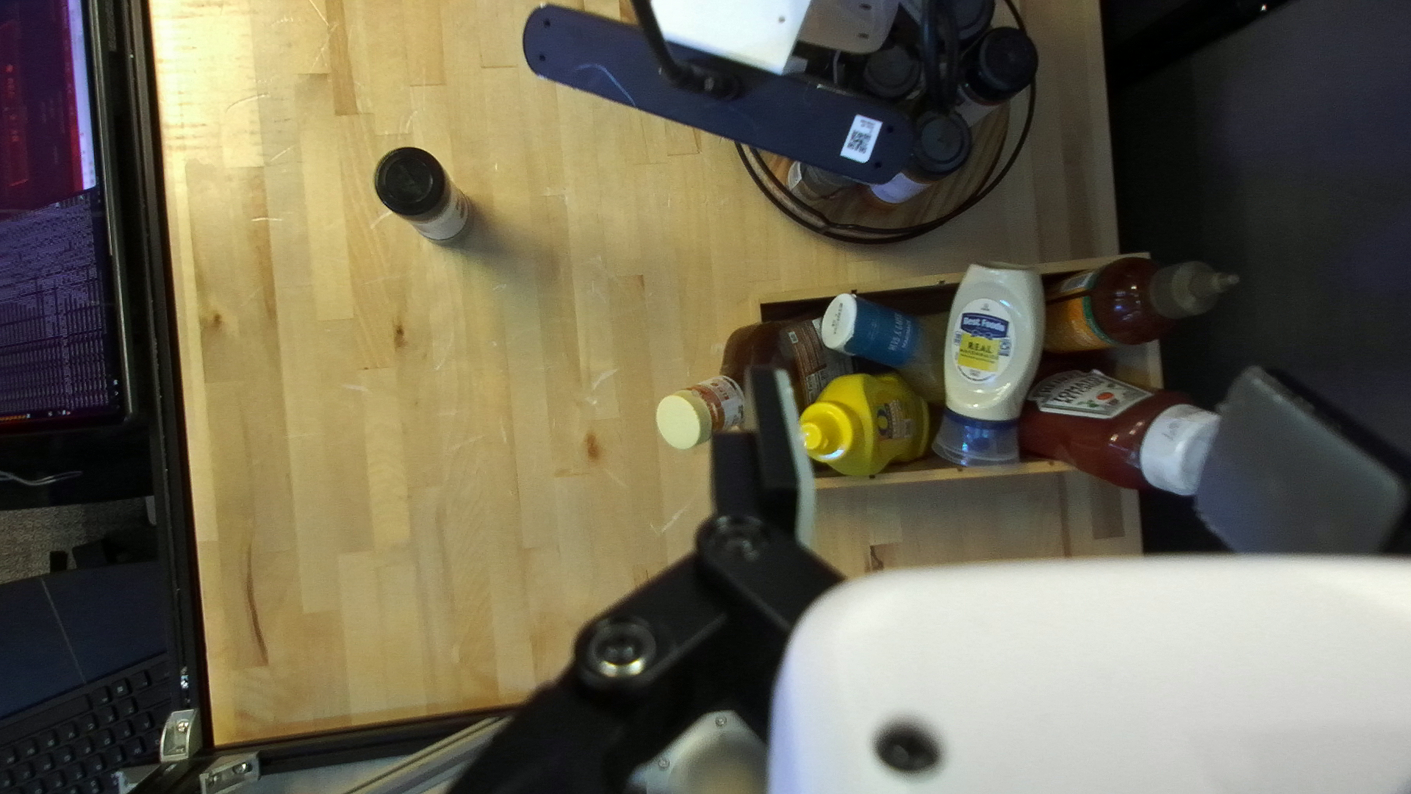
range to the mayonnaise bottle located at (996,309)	50.8 cm
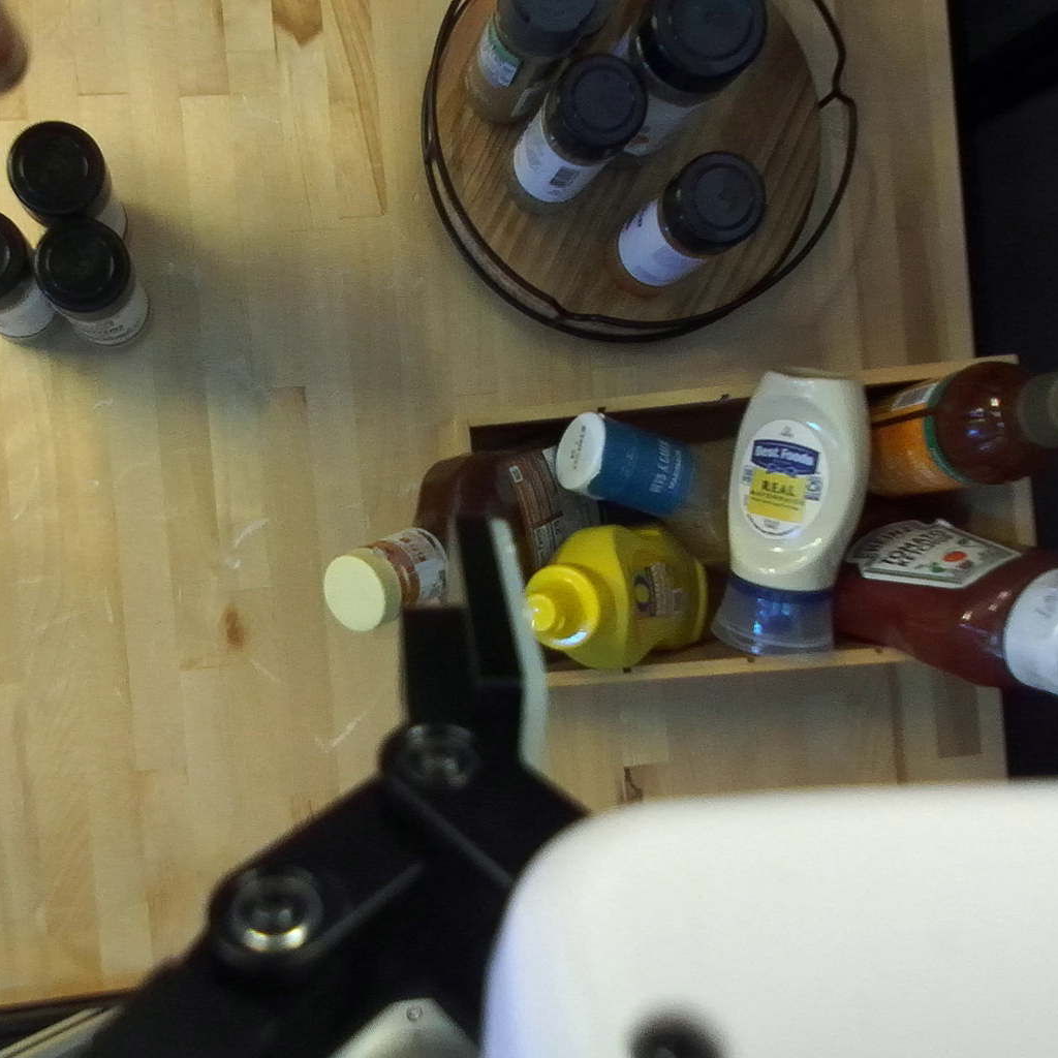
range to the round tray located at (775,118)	62.5 cm
